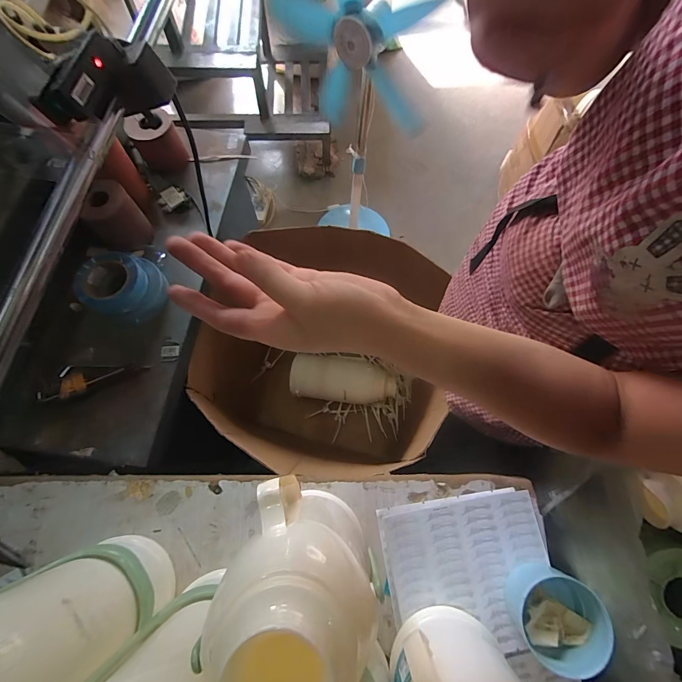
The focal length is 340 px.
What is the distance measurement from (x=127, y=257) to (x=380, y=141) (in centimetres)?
132.9

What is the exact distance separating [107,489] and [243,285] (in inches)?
20.45

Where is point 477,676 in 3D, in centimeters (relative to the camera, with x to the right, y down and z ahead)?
(14.9, 36.6, 37.3)

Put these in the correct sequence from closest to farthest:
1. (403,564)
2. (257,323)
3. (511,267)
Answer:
(257,323) → (511,267) → (403,564)

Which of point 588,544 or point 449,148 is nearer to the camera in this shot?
point 588,544

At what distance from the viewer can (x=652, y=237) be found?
0.214 m

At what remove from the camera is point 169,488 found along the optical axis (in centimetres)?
56.0

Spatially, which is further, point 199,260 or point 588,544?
point 588,544

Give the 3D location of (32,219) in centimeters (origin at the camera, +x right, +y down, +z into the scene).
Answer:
(-57.1, -22.5, 63.4)

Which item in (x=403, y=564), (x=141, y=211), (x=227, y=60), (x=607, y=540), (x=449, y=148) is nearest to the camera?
(x=403, y=564)

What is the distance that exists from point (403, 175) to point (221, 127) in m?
0.823

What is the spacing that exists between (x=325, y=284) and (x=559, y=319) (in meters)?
0.325

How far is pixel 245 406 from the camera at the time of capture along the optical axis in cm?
123.2

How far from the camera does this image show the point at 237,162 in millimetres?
848

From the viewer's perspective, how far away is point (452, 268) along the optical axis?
1.484 m

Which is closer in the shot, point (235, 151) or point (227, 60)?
point (235, 151)

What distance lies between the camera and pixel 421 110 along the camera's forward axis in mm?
1735

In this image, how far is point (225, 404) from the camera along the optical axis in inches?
47.01

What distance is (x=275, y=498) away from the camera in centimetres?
34.1

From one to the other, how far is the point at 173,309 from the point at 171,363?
12.0cm

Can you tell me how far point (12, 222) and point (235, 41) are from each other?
1076mm

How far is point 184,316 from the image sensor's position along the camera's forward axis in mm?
706

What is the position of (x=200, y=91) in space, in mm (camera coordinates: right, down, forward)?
(-727, -1291, 1769)
